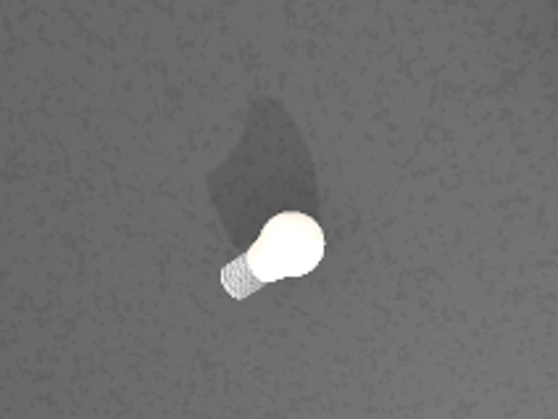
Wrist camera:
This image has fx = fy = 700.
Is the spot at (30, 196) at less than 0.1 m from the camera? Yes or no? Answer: No.
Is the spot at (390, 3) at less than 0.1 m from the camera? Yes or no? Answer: No.
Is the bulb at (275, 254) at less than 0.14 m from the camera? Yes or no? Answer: No.
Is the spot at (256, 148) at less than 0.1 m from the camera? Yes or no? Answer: No.
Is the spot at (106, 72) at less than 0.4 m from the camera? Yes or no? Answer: Yes.
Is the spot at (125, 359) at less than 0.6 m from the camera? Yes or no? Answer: Yes.
